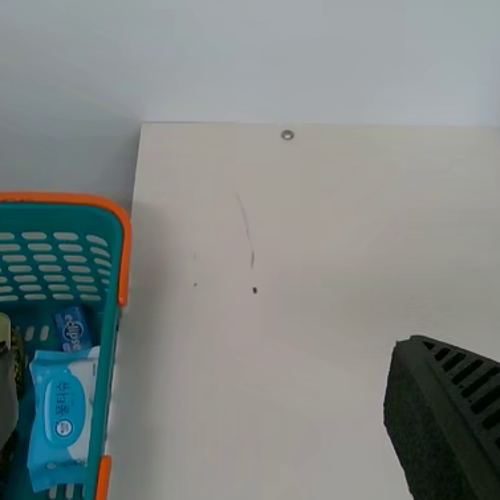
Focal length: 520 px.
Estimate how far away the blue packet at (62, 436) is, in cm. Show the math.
Real size: about 13.9 cm
Edge pixels: (62, 483), (64, 352)
Size in pixels = sqrt((64 - 62)^2 + (483 - 352)^2) = 131 px
Distance from the camera = focal length * real size / size in pixels = 520 * 13.9 / 131 = 55.2 cm
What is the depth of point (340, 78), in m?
0.55
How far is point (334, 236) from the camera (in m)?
0.53
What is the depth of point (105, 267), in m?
0.56
